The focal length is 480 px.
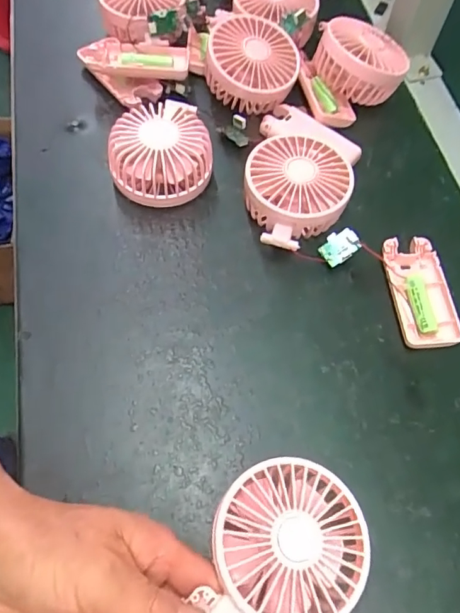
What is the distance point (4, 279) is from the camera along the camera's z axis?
98.9 cm

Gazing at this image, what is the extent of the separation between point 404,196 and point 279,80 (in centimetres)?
16.4

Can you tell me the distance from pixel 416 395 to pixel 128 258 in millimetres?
247

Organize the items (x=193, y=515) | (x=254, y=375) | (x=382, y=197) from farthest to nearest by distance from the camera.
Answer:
(x=382, y=197)
(x=254, y=375)
(x=193, y=515)

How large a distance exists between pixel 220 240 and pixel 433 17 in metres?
0.33

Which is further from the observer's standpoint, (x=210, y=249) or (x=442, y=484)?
(x=210, y=249)

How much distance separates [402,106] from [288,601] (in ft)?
1.51

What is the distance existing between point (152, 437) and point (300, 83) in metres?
0.35

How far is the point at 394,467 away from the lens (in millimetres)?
326

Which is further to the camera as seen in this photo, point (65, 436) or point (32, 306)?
point (32, 306)

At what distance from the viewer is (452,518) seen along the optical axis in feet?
1.03

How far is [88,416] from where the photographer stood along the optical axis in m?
0.33

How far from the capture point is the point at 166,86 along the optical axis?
46.5cm

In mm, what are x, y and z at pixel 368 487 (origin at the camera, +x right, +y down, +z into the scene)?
(93, 121, 318)

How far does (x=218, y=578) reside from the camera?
26.8 cm

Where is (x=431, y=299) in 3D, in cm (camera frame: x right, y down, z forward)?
(16.0, -0.6, 37.8)

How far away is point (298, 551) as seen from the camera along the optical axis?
259mm

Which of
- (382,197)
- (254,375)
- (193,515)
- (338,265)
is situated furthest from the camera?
(382,197)

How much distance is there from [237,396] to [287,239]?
129 millimetres

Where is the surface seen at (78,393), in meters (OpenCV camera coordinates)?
(-0.108, 0.062, 0.339)

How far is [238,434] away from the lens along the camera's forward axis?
1.089 feet

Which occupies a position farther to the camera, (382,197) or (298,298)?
(382,197)

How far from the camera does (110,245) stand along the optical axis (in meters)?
0.39
